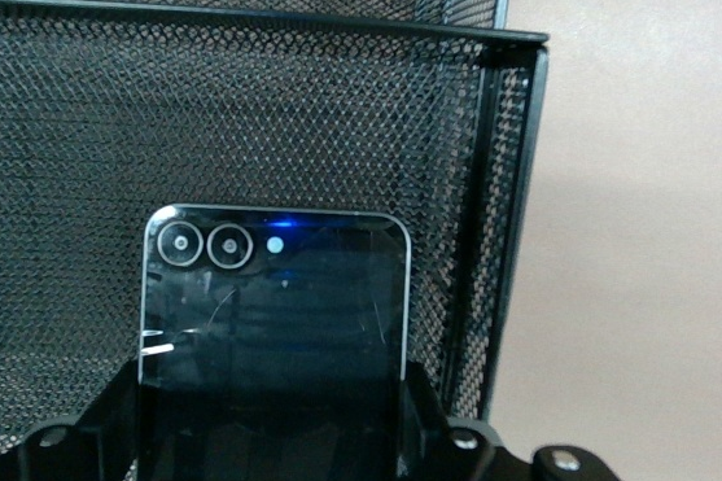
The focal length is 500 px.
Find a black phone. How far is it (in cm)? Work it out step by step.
Location: (274, 313)
Opposite edges: (140, 352), (404, 364)
Size in pixels = sqrt((404 - 140)**2 + (364 - 352)**2) = 264 px
Actual size ~ 7.4 cm
Distance = focal length * actual size / size in pixels = 500 * 7.4 / 264 = 14.0 cm
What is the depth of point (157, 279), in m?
0.140
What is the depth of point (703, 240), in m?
0.293
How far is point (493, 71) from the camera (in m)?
0.139
